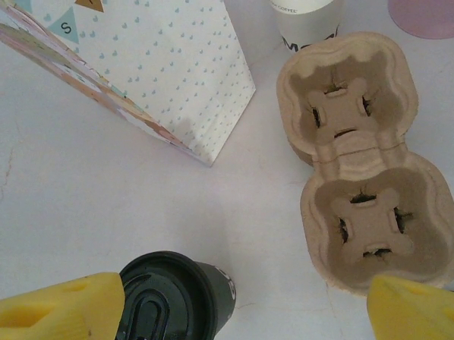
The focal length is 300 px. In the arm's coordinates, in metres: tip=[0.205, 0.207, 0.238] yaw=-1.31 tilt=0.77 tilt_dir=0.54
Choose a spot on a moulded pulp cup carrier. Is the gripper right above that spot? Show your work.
Moulded pulp cup carrier: pixel (364, 151)
Spot straight below the gripper: (301, 270)
Gap right in the picture: about 0.058 m
Gap up in the picture: about 0.091 m
Picture right, in the arm's axes = (cos(yaw), sin(yaw)) = (cos(-1.31), sin(-1.31)) = (0.258, -0.966)
Picture up, in the arm's axes = (-sin(yaw), cos(yaw)) = (0.966, 0.258)
Move = gap right * picture right + gap up * picture up = 0.058 * (0.258, -0.966) + 0.091 * (0.966, 0.258) = (0.103, -0.033) m
Goal = tip + move = (0.205, 0.207) + (0.103, -0.033) = (0.308, 0.174) m
Distance to move = sqrt(0.103^2 + (-0.033)^2) = 0.108 m
Lined up (within 0.02 m)? 0.108 >= 0.02, so no
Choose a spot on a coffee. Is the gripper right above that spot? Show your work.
Coffee: pixel (171, 313)
Spot straight below the gripper: (301, 270)
Gap right in the picture: about -0.079 m
Gap up in the picture: about -0.026 m
Picture right, in the arm's axes = (cos(yaw), sin(yaw)) = (cos(-1.31), sin(-1.31)) = (0.258, -0.966)
Picture up, in the arm's axes = (-sin(yaw), cos(yaw)) = (0.966, 0.258)
Move = gap right * picture right + gap up * picture up = -0.079 * (0.258, -0.966) + (-0.026) * (0.966, 0.258) = (-0.045, 0.070) m
Goal = tip + move = (0.205, 0.207) + (-0.045, 0.070) = (0.160, 0.277) m
Distance to move = sqrt((-0.045)^2 + 0.070^2) = 0.083 m
Lined up (within 0.02 m)? 0.083 >= 0.02, so no
